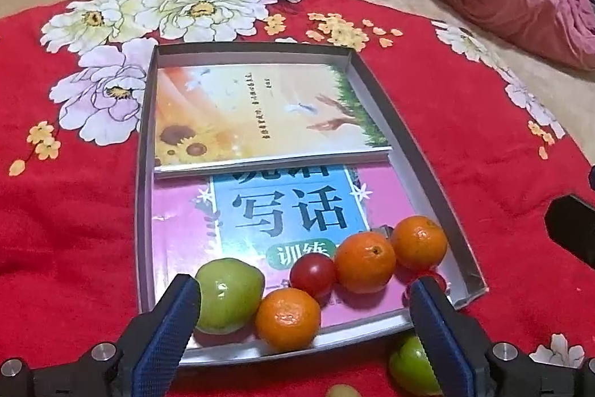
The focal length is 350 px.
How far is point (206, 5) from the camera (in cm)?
42.3
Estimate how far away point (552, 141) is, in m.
0.395
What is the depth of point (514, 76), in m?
0.497
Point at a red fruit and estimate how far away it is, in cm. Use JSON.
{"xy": [313, 274], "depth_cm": 21.3}
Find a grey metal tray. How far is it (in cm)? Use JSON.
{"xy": [458, 267], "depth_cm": 24.9}
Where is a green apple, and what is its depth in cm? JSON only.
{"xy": [231, 285], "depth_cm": 18.4}
